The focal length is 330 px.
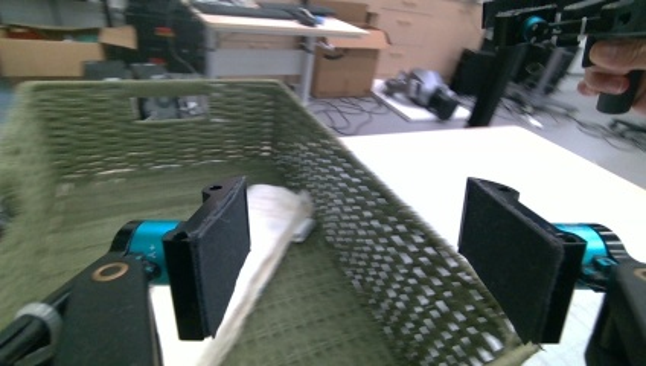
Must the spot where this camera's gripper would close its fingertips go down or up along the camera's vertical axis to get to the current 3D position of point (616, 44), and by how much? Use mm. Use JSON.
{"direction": "up", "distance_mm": 110}

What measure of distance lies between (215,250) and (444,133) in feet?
2.314

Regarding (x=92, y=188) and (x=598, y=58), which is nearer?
(x=598, y=58)

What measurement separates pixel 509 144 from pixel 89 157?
0.767 meters

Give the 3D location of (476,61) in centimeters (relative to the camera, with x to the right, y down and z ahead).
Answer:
(140.1, -109.1, 297.9)

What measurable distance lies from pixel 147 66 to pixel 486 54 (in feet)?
9.046

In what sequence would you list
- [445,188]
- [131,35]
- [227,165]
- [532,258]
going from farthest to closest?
1. [131,35]
2. [445,188]
3. [227,165]
4. [532,258]

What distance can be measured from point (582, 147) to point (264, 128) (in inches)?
118.62

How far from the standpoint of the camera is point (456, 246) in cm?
39.4

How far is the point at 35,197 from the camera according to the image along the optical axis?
28.5 centimetres

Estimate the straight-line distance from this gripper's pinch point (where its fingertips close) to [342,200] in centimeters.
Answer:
20.0

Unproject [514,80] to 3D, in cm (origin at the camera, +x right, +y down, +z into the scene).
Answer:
(203.0, -107.4, 345.6)

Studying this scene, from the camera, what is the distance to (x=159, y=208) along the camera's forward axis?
35.9cm

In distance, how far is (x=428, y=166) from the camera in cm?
56.0

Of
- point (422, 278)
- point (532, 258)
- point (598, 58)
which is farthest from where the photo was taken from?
point (598, 58)

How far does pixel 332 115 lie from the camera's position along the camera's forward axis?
2.338 m

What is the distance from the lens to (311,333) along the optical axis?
0.878 ft

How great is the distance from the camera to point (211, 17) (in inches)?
53.05

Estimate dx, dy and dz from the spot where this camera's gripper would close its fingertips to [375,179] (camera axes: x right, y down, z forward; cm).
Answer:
(3.2, -0.9, 14.8)

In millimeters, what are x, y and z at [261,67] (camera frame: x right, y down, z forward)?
(-361, -681, 1969)

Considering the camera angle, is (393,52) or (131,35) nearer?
(131,35)

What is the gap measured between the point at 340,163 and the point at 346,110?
222.2cm

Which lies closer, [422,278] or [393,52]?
[422,278]

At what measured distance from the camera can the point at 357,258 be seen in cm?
30.2

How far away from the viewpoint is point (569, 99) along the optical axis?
346.5 centimetres

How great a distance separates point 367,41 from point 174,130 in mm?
2285

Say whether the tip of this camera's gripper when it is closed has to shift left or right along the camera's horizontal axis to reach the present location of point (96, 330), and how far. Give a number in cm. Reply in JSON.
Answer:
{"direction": "left", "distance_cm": 4.6}
